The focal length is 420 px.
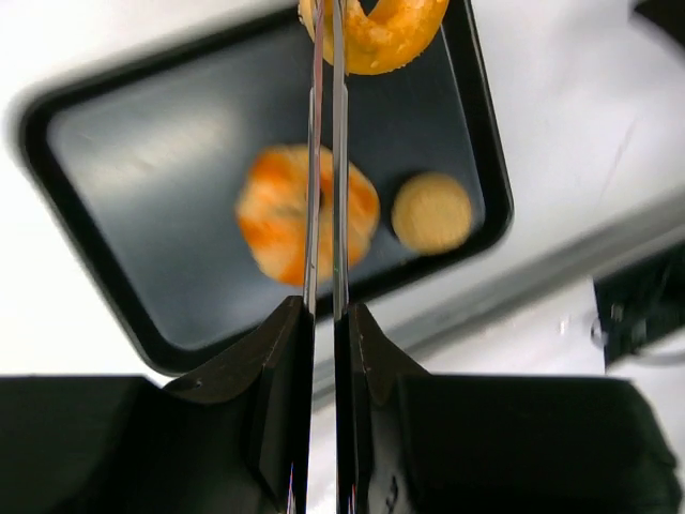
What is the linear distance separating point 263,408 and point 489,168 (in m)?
0.344

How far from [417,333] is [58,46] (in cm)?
36.8

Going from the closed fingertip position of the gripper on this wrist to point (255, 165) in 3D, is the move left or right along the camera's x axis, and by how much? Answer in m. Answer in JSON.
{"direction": "left", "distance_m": 0.062}

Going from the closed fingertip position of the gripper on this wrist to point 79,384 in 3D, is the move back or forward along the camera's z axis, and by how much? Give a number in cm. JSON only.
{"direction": "back", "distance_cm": 11.6}

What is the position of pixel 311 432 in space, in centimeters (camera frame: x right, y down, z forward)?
(-3.0, 16.9, 41.5)

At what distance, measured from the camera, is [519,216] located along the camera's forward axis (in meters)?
0.397

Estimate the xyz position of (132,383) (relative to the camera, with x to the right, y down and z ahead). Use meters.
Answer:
(-0.017, 0.010, 0.033)

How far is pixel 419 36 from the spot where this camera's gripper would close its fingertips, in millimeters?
159

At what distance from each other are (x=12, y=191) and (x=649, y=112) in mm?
545

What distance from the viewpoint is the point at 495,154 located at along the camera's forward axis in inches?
13.86

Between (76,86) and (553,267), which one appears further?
(553,267)

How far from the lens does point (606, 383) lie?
3.4 centimetres

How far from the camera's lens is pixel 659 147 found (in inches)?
15.97

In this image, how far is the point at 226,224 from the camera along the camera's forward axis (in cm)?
34.2

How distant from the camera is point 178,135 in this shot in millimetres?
315

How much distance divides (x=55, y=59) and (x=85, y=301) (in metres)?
0.179

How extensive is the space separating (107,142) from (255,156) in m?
0.107

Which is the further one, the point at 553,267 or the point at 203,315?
the point at 553,267

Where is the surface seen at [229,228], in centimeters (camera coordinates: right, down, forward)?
(-9.2, -2.6, 34.4)

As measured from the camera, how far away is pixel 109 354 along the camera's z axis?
1.164ft

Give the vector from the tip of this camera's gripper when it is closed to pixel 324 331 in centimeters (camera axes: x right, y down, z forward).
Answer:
(-1.0, 4.8, 24.0)

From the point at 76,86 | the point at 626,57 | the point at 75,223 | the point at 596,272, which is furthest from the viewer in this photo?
the point at 596,272

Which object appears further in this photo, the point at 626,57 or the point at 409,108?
the point at 626,57

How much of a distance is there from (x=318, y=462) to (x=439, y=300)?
0.677ft

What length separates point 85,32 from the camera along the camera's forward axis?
11.18 inches

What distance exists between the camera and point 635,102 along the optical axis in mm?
386

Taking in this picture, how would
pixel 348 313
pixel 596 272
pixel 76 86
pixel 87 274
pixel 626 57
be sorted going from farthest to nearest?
pixel 596 272 → pixel 626 57 → pixel 87 274 → pixel 76 86 → pixel 348 313
